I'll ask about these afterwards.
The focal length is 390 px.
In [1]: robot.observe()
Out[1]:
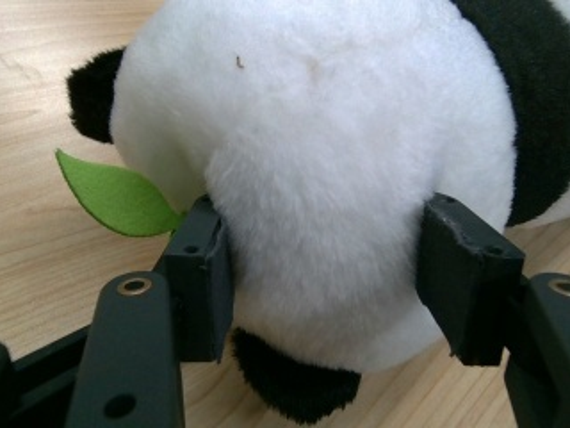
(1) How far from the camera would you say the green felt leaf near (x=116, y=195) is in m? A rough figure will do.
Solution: Roughly 0.11 m
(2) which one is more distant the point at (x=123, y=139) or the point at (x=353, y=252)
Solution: The point at (x=123, y=139)
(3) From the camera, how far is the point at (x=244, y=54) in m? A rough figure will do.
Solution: Roughly 0.08 m
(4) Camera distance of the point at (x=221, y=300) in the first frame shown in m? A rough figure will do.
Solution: Roughly 0.08 m
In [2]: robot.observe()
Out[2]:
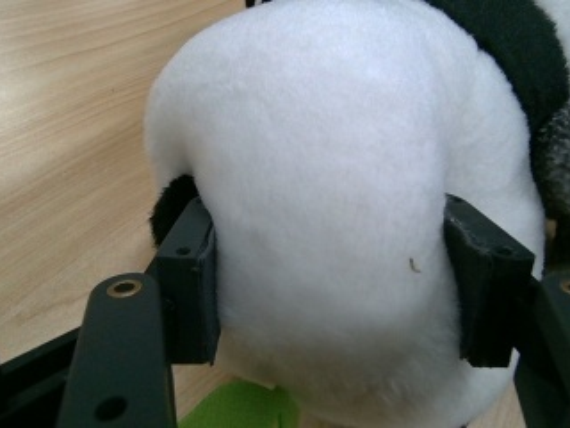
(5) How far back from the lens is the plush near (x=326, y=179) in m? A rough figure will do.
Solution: Roughly 0.07 m
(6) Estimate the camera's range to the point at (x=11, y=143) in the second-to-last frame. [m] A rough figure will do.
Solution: Roughly 0.17 m
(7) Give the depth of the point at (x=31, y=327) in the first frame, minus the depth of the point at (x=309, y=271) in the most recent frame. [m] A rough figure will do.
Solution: 0.05 m
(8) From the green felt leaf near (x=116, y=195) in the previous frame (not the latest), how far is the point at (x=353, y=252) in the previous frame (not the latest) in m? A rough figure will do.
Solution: Roughly 0.07 m
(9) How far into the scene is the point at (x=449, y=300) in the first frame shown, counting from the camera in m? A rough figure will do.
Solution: Roughly 0.07 m
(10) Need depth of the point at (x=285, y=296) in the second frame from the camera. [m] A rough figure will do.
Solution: Roughly 0.08 m
